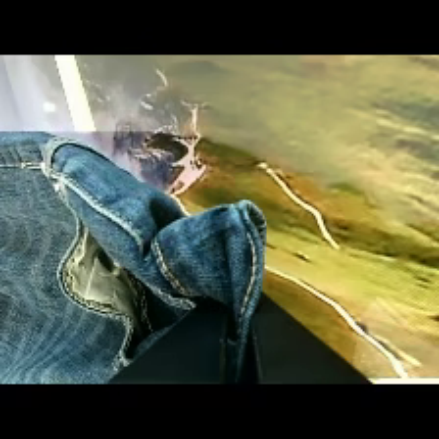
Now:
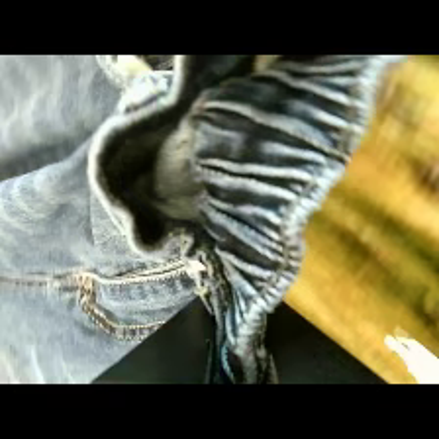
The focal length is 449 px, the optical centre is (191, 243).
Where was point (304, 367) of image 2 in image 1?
on the gripper
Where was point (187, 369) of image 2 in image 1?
on the gripper
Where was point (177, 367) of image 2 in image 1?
on the gripper
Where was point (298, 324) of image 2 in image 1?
on the gripper
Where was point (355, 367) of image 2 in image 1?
on the gripper
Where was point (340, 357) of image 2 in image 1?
on the gripper
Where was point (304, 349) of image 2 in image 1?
on the gripper
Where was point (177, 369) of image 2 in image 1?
on the gripper
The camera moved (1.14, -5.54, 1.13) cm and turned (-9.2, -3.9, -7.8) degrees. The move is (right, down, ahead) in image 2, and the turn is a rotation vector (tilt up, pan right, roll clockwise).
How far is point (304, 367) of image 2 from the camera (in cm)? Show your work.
Match in image 1: it moves with the camera, so can't triangulate
Depth ≈ 10.3 cm
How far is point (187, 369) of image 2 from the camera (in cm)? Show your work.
Match in image 1: it moves with the camera, so can't triangulate
Depth ≈ 10.3 cm
